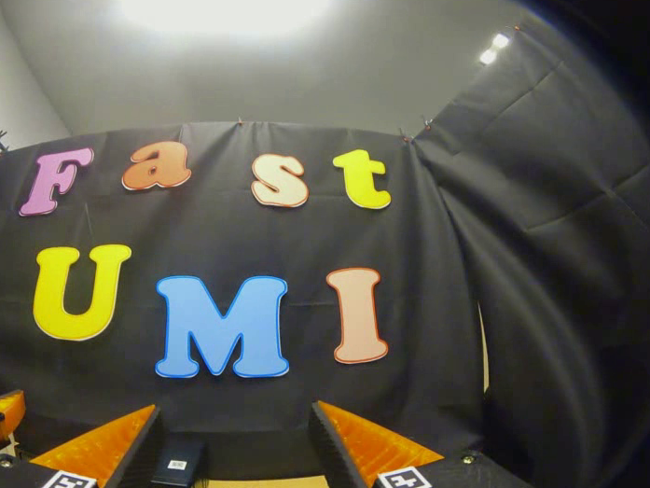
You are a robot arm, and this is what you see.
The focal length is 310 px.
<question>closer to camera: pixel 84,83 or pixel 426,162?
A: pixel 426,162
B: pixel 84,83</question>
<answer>A</answer>
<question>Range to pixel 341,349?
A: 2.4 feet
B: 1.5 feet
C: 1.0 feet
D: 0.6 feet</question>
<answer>A</answer>
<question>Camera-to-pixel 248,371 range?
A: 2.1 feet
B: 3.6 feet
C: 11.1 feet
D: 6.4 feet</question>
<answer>A</answer>
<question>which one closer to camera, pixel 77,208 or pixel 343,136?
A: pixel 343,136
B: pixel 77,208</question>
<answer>B</answer>
